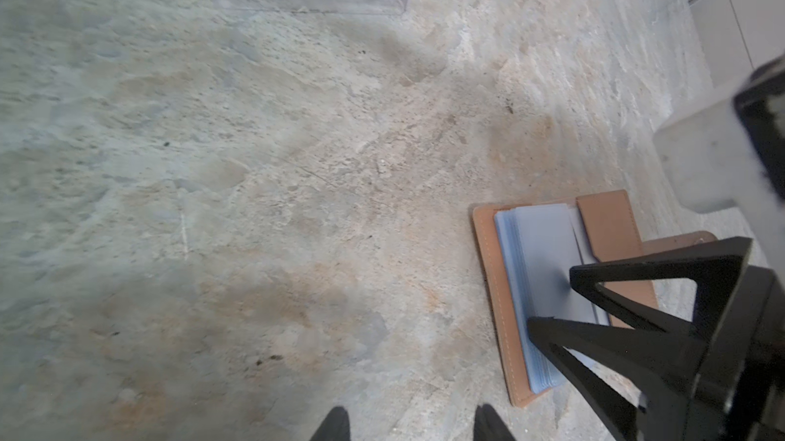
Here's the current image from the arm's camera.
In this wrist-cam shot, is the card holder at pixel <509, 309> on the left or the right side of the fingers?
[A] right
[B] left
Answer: [A]
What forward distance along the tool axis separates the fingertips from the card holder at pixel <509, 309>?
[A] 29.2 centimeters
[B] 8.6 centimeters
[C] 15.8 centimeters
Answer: [B]
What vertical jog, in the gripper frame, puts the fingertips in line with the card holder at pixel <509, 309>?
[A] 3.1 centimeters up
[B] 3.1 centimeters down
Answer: [B]
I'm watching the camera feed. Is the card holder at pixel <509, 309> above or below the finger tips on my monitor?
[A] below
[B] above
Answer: [B]
